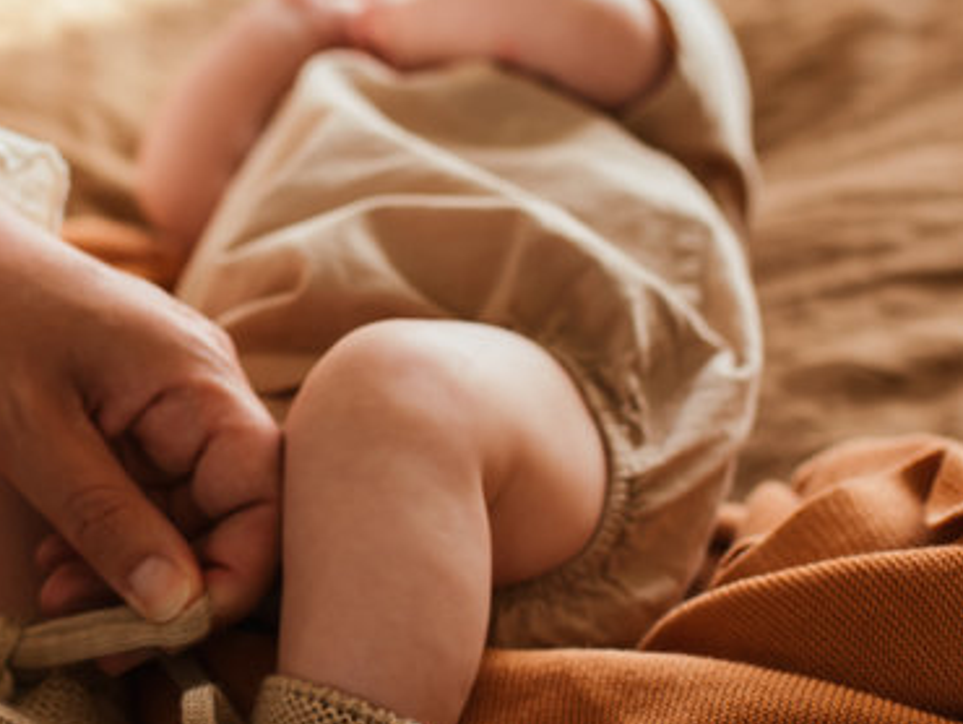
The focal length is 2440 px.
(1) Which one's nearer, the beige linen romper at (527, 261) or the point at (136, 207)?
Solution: beige linen romper at (527, 261)
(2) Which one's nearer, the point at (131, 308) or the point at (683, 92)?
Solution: point at (131, 308)
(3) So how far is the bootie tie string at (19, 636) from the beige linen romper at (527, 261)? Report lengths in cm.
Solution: 25.1
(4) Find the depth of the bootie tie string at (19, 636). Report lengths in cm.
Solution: 78.1
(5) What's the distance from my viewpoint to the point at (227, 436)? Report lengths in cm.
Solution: 78.0
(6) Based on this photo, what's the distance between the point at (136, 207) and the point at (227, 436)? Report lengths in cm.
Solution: 40.5
